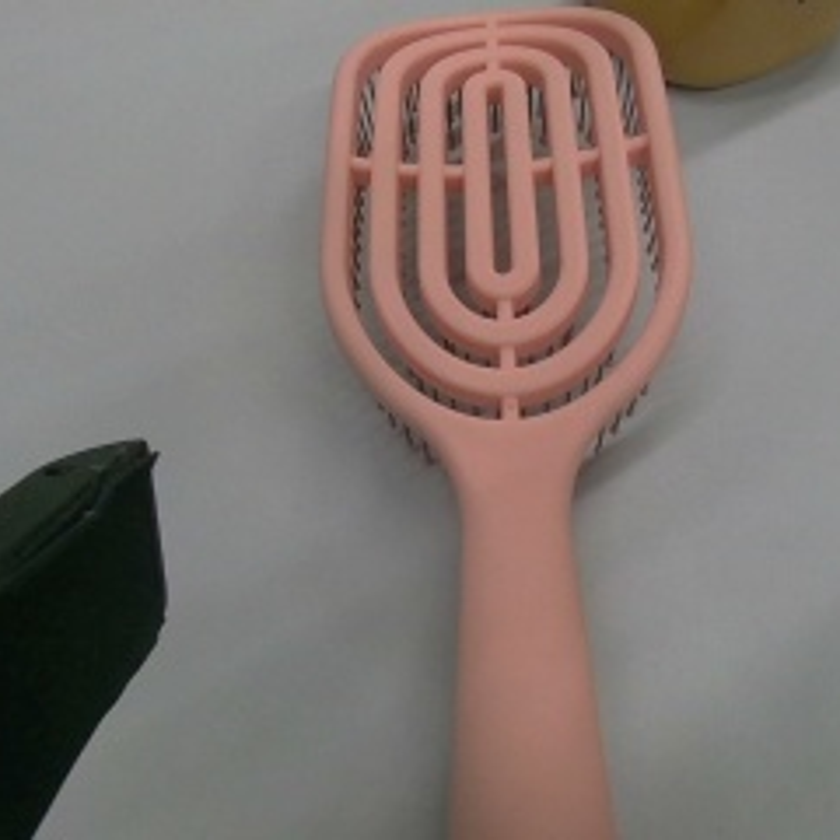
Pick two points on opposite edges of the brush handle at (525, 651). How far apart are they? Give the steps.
True size: about 2.1 cm
Edges: (460, 651), (589, 651)
Apparent size = 589 - 460 = 129 px
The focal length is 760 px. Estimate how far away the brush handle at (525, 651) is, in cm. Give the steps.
Distance from the camera = focal length * true size / apparent size = 760 * 2.1 / 129 = 12.4 cm
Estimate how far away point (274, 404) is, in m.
0.174
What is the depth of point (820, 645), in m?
0.152
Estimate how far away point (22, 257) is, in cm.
19.1
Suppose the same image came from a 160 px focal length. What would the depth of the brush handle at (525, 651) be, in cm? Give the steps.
Distance from the camera = focal length * true size / apparent size = 160 * 2.1 / 129 = 2.6 cm
